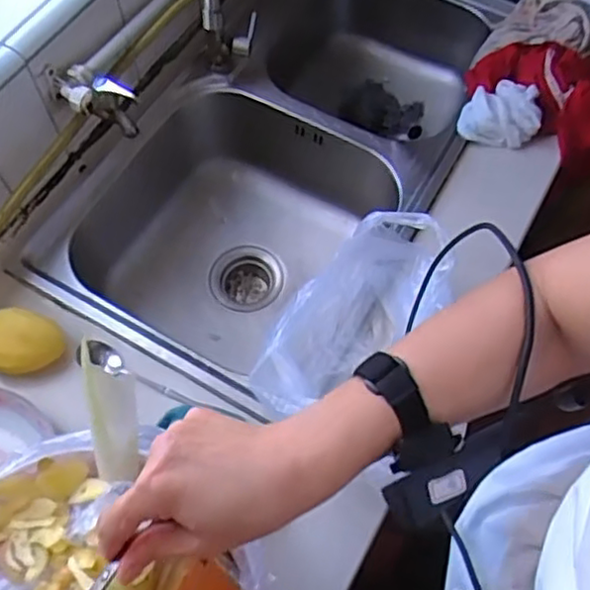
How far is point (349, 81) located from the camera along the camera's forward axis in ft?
3.755

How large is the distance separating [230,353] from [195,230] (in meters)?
0.199

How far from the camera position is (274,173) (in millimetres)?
992

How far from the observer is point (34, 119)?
2.531 feet

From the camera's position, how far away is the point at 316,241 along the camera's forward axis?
1.018 metres

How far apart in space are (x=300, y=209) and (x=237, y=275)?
147mm

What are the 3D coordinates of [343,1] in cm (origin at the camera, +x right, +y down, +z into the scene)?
(8.0, -48.9, 109.3)

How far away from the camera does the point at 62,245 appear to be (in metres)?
0.825

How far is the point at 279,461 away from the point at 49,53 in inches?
22.71

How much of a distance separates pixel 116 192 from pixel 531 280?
0.673 meters

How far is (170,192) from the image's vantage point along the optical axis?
98.5cm

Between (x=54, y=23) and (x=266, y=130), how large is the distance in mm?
314

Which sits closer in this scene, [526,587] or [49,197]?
[526,587]

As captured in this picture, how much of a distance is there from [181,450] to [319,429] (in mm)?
82

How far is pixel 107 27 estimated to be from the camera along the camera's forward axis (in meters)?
0.803

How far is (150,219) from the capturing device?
3.218 feet

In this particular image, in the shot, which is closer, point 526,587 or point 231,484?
point 231,484

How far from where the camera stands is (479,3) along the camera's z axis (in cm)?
98.9

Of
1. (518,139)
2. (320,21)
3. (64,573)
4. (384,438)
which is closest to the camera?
(384,438)

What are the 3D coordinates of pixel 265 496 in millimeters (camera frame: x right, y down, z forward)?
(-17, 115, 389)

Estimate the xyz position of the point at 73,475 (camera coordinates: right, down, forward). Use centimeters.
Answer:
(-16.3, 13.3, 50.1)

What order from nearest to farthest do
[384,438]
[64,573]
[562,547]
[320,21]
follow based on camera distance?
[562,547] → [384,438] → [64,573] → [320,21]
